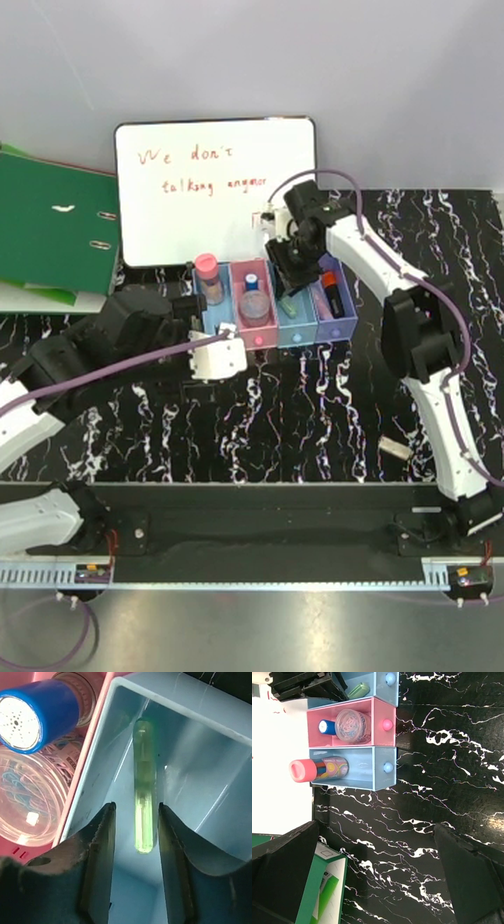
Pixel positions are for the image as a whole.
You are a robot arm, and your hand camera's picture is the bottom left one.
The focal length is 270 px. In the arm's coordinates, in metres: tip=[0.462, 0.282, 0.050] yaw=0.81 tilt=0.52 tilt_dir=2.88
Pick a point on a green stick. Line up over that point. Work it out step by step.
Green stick: pixel (143, 765)
Where the gripper would land: (142, 799)
Error right in the picture ≈ -0.001 m
Error up in the picture ≈ 0.018 m
Picture right, in the arm's axes = (cos(yaw), sin(yaw)) = (cos(0.81), sin(0.81)) = (0.689, 0.724)
Picture up, in the arm's axes = (-sin(yaw), cos(yaw)) = (-0.724, 0.689)
Move = error right * picture right + error up * picture up = -0.001 * (0.689, 0.724) + 0.018 * (-0.724, 0.689) = (-0.014, 0.012) m
New position = tip + move = (0.462, 0.282) + (-0.014, 0.012) = (0.448, 0.294) m
Distance to move = sqrt((-0.014)^2 + 0.012^2) = 0.018 m
Lined up before the move (within 0.02 m)? 0.018 < 0.02, so yes
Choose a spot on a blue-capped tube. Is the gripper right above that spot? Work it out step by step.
Blue-capped tube: pixel (28, 717)
Where the gripper would land: (142, 799)
Error right in the picture ≈ -0.034 m
Error up in the picture ≈ 0.056 m
Picture right, in the arm's axes = (cos(yaw), sin(yaw)) = (cos(0.81), sin(0.81)) = (0.689, 0.724)
Picture up, in the arm's axes = (-sin(yaw), cos(yaw)) = (-0.724, 0.689)
Move = error right * picture right + error up * picture up = -0.034 * (0.689, 0.724) + 0.056 * (-0.724, 0.689) = (-0.064, 0.014) m
New position = tip + move = (0.462, 0.282) + (-0.064, 0.014) = (0.398, 0.296) m
Distance to move = sqrt((-0.064)^2 + 0.014^2) = 0.066 m
Lined up (within 0.02 m)? 0.066 >= 0.02, so no
